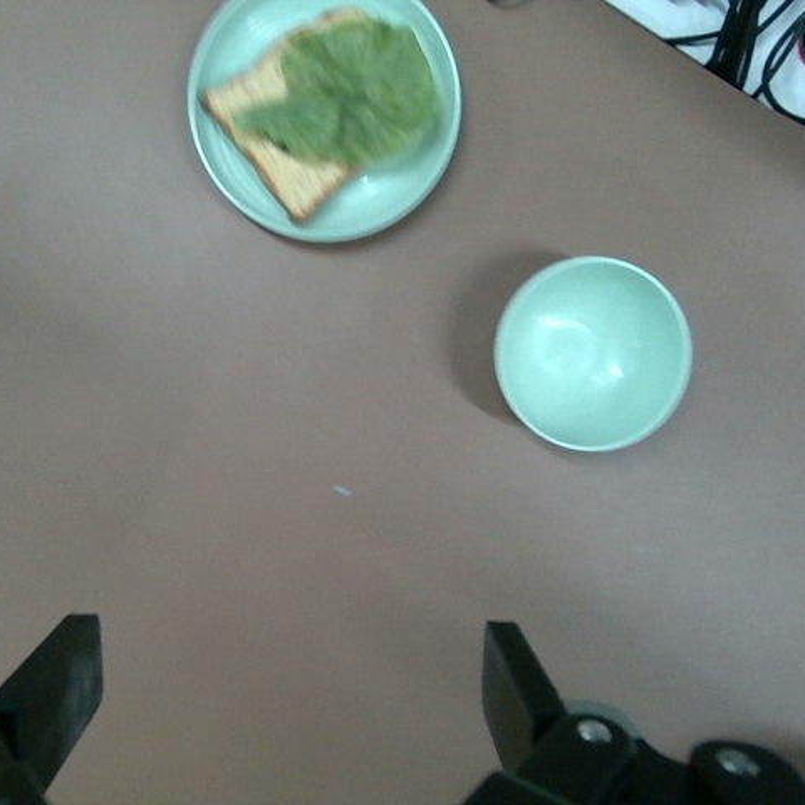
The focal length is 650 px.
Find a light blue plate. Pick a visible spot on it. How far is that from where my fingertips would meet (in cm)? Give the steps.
Where the fingertips would meet: at (293, 655), depth ≈ 16.4 cm
Light blue plate: at (245, 29), depth ≈ 48.0 cm
Ahead = object depth - fingertip depth = 48.0 - 16.4 = 31.6 cm
Right of the fingertips ≈ -5.5 cm
Down from the fingertips ≈ -34.5 cm
Straight-line distance = √(ahead² + right² + down²) = √(31.6² + (-5.5)² + (-34.5)²) = 47.1 cm
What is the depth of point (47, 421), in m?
0.514
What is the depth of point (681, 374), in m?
0.457
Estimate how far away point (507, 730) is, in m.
0.128
